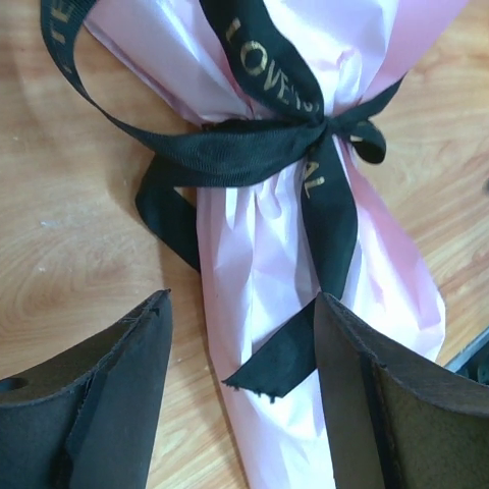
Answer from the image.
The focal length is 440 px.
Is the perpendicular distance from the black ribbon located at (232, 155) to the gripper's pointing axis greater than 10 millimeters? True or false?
true
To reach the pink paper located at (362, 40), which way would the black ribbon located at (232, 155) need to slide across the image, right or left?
right
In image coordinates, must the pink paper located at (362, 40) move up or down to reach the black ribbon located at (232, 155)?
down
